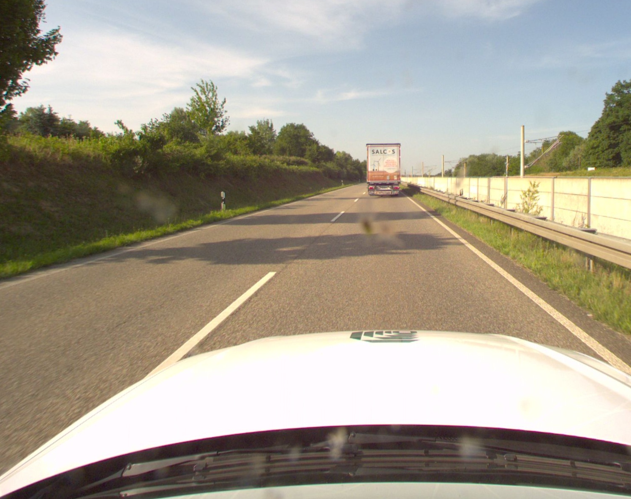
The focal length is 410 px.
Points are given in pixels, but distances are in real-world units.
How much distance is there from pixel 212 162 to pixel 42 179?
12.9m

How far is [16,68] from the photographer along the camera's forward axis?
1300cm

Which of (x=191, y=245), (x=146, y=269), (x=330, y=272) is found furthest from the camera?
(x=191, y=245)

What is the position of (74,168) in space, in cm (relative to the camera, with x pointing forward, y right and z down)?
(1632, -866, -304)

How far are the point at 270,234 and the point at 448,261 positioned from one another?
5.68 metres

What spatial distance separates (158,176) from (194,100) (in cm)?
872

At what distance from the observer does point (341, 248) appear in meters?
9.12

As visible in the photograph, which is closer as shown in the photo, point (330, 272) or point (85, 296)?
point (85, 296)

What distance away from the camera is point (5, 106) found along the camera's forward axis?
13800 mm

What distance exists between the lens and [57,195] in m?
14.0

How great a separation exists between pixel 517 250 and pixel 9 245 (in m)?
11.1

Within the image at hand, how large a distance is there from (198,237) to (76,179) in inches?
281

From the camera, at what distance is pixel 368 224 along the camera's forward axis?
43.7ft

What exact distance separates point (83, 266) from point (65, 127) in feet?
238

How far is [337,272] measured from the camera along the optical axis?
6.84 metres

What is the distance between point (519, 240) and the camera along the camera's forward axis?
8.22 meters

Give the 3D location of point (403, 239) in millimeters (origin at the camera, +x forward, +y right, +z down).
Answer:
(10010, 2214, -241)

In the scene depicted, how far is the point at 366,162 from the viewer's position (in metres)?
29.1

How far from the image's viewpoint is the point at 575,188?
22838 mm

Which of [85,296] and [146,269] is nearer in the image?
[85,296]

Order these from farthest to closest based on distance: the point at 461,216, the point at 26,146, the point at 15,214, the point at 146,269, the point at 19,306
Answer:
the point at 26,146, the point at 461,216, the point at 15,214, the point at 146,269, the point at 19,306

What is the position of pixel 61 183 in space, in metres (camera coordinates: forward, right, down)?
(14.83, -8.21, -2.26)
